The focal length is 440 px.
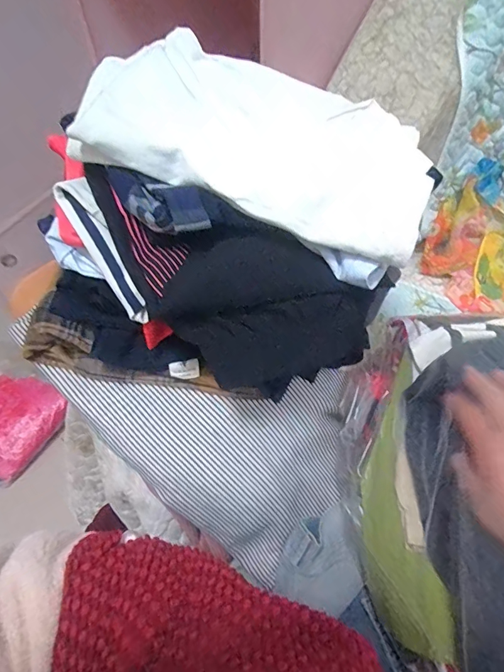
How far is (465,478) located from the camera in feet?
1.044

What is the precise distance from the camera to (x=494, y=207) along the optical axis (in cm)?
70.4

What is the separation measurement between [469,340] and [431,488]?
0.150 m

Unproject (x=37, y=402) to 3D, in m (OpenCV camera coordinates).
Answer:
(-0.532, 0.166, 1.079)

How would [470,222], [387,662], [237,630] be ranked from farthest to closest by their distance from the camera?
[470,222] > [387,662] > [237,630]

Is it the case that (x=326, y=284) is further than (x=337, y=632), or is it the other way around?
(x=326, y=284)

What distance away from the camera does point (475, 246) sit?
0.707 m

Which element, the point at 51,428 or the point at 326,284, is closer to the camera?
the point at 326,284

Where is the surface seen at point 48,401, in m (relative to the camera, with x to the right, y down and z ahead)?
(-0.502, 0.162, 1.072)

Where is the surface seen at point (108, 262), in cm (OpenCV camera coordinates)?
(-11.7, -6.0, 35.4)

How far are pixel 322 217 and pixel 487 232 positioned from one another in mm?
513

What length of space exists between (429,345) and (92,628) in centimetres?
36.2

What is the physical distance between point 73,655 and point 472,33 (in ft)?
2.526

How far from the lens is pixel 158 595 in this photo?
0.199 metres

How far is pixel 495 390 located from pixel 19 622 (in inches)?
13.49

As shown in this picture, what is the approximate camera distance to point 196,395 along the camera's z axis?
0.400 m

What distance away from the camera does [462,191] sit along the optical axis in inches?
27.76

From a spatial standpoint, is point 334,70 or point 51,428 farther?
point 51,428

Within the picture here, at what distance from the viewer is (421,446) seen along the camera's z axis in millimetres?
363

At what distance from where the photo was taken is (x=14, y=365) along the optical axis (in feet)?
3.795

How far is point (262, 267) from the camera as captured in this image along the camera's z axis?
327mm

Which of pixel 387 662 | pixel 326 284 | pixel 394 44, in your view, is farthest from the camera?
pixel 394 44

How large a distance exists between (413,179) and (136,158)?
0.682ft
